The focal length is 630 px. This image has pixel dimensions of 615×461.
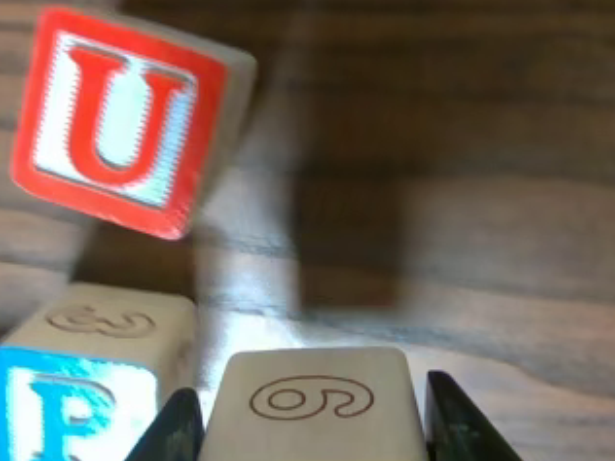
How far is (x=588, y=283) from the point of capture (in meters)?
0.130

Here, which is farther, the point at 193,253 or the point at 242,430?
the point at 193,253

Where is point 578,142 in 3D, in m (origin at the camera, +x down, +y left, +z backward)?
(-0.017, -0.053, -0.123)

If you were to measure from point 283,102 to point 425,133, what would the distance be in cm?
2.9

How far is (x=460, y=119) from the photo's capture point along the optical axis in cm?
12.3

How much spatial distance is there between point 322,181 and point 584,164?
2.03 inches

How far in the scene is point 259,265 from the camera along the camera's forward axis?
0.441ft

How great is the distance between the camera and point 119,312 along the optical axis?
0.129m

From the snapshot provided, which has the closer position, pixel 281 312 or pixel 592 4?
pixel 592 4

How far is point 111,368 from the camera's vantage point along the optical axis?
110mm

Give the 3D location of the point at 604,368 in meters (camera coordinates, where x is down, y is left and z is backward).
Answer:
(0.029, -0.063, -0.135)

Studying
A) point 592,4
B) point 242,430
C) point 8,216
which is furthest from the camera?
point 8,216

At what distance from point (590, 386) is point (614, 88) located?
0.205 feet

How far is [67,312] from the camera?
0.126 metres

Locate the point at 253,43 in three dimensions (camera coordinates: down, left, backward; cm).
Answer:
(-3.6, 1.0, -12.2)

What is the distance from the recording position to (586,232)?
0.418 feet

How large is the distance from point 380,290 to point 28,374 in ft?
0.229

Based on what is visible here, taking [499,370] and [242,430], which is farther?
[499,370]

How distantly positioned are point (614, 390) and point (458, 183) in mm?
57

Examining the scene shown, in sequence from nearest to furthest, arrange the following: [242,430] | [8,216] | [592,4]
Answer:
[242,430] → [592,4] → [8,216]

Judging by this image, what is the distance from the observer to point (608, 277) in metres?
0.130

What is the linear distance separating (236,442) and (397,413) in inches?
0.88

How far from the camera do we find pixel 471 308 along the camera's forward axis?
13.4 centimetres
